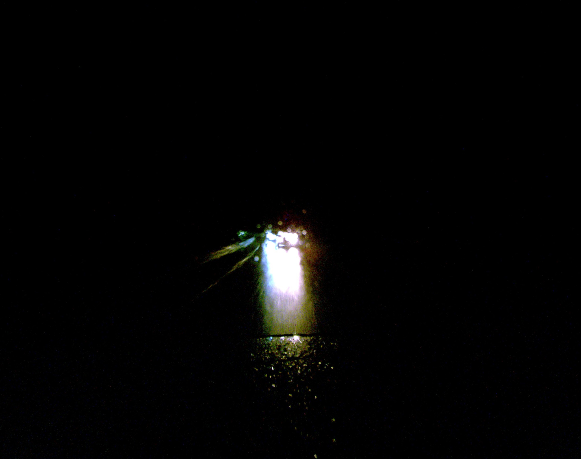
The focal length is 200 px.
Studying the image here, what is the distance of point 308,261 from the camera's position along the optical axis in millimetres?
10562

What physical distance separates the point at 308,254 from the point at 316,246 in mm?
5042

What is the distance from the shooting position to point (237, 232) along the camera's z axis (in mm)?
27262

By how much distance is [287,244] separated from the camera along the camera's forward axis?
19063mm

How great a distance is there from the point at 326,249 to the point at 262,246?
23.5 ft

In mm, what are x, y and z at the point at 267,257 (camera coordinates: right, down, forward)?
(-1465, 1567, 12317)

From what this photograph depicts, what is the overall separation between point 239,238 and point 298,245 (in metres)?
9.71

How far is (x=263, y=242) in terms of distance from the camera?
1060 inches

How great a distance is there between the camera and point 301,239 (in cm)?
2967

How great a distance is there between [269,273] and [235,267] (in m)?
2.21

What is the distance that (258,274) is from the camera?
792 cm

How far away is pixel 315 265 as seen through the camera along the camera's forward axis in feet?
31.0

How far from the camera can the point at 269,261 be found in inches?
432

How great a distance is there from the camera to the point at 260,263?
10.3 metres

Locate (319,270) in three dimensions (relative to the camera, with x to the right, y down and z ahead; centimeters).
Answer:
(116, 157, 834)

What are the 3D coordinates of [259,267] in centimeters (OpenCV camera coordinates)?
(-148, 161, 926)
